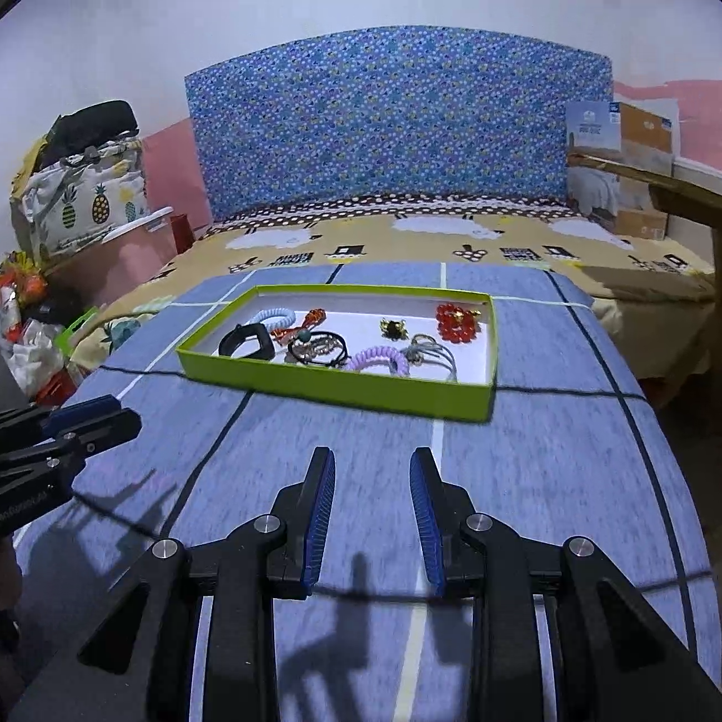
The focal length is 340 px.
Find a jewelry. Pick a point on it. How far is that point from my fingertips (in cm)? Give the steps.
Where the fingertips would meet: at (372, 467), depth ≈ 12.9 cm
Jewelry: at (376, 354), depth ≈ 29.0 cm
Ahead = object depth - fingertip depth = 29.0 - 12.9 = 16.1 cm
Right of the fingertips ≈ 0.5 cm
Down from the fingertips ≈ -5.2 cm
Straight-line distance = √(ahead² + right² + down²) = √(16.1² + 0.5² + (-5.2)²) = 16.9 cm
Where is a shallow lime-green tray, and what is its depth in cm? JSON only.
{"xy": [422, 397], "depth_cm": 23.0}
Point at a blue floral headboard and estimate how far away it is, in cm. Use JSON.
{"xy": [410, 109], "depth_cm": 109.2}
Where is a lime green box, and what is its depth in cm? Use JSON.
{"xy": [460, 399], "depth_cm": 22.2}
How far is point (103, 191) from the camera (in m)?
0.739
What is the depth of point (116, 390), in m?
0.299
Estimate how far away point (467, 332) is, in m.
0.313
